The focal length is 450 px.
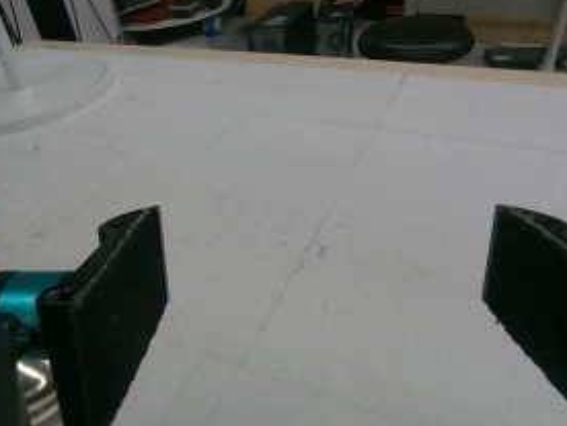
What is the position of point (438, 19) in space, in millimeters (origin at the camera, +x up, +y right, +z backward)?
(580, 465, -1341)

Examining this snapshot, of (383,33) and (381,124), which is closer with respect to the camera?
(381,124)

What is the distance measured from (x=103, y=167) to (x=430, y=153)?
0.886ft

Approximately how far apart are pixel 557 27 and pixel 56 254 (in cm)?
199.7

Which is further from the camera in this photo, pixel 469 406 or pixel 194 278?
pixel 194 278

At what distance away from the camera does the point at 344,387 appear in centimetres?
20.3

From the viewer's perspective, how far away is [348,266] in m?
0.263

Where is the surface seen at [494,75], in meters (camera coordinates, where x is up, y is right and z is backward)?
(0.144, 0.220, -0.467)

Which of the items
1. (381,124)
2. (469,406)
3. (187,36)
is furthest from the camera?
(187,36)

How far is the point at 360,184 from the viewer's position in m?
0.328

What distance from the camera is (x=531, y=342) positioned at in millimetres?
89

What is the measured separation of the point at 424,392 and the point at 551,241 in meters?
0.138

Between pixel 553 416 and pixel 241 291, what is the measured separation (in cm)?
15.8

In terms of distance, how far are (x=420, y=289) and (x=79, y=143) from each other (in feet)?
1.107

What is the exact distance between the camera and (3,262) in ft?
0.950

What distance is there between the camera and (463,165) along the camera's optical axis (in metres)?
0.337

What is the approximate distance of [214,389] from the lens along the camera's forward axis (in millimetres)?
207

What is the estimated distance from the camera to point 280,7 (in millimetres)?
1956

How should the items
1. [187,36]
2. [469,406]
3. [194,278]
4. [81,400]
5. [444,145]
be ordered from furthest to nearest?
[187,36] > [444,145] > [194,278] > [469,406] > [81,400]

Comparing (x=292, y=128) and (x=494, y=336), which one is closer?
(x=494, y=336)

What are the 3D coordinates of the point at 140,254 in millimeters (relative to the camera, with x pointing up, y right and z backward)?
(-8, -28, -88)

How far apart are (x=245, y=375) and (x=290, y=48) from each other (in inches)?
68.74

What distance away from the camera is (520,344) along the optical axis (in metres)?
0.093
